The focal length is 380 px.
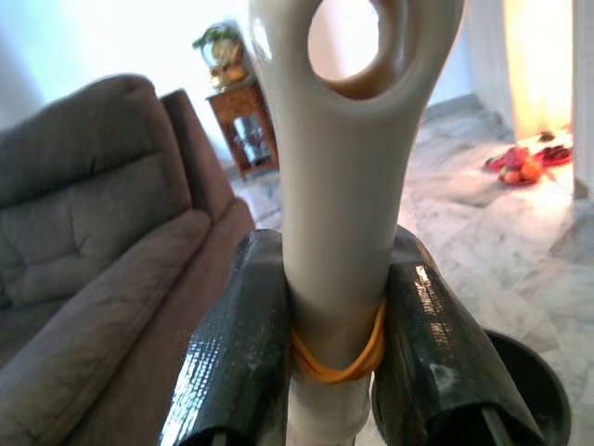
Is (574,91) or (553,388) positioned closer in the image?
(553,388)

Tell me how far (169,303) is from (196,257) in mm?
134

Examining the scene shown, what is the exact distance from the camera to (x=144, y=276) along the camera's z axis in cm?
86.9

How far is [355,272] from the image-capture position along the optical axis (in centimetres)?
6.4

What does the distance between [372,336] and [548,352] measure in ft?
3.567

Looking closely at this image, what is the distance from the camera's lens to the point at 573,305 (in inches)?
40.22

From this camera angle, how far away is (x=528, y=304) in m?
1.075

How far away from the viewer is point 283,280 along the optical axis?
0.069m

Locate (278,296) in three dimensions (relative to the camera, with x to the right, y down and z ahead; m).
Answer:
(-0.004, 0.013, 0.065)

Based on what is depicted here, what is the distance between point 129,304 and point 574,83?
1520 mm

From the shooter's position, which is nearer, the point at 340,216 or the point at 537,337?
the point at 340,216

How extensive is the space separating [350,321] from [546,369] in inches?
28.12

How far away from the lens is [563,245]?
1.235m

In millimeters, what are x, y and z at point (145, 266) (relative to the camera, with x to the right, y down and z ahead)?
(-367, 105, 883)

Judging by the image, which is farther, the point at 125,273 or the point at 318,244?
the point at 125,273

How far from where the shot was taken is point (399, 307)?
0.211 feet

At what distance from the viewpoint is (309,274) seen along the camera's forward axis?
0.214 feet

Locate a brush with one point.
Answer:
(343, 186)
